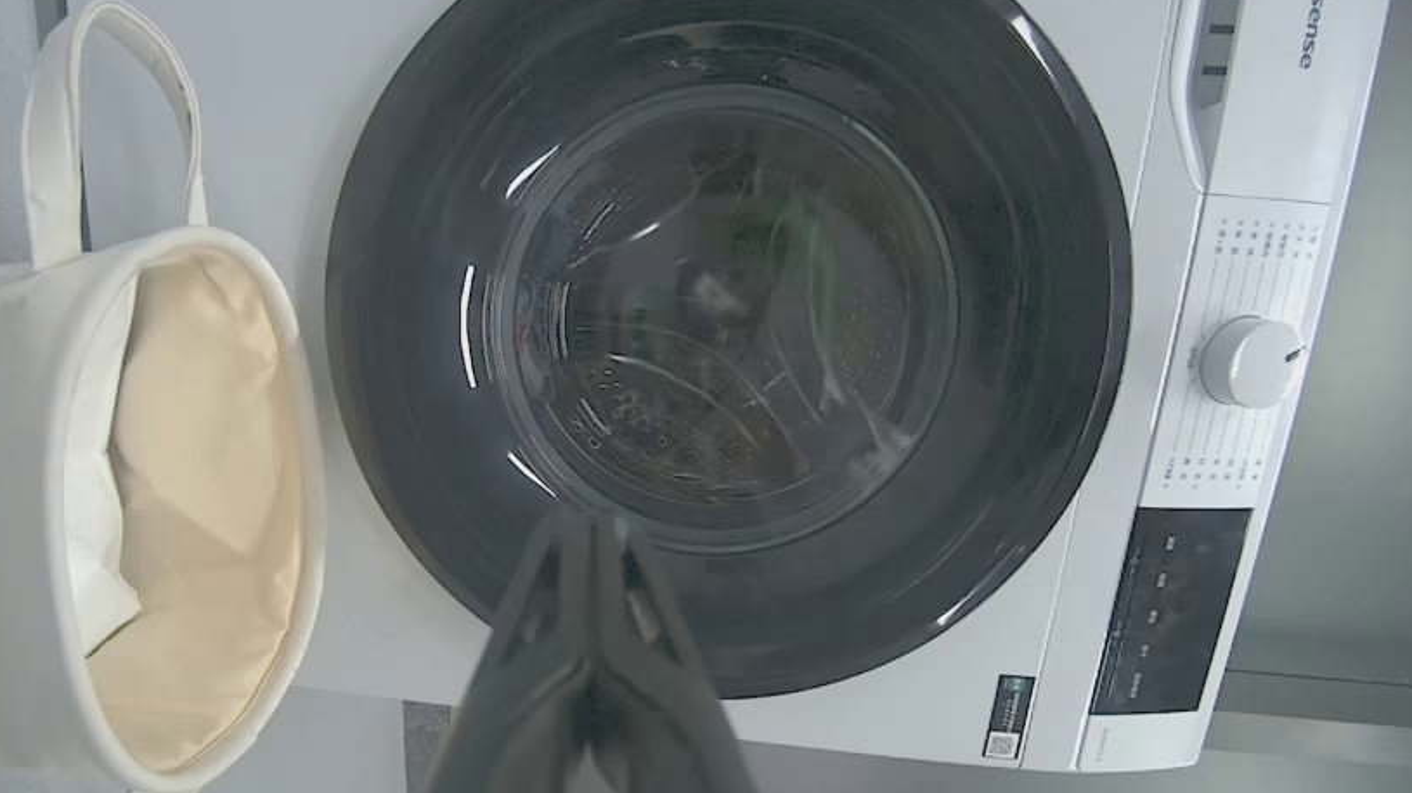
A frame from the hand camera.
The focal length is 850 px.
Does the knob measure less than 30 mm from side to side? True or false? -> false
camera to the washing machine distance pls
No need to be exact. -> roughly 539 mm
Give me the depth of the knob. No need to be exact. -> roughly 516 mm
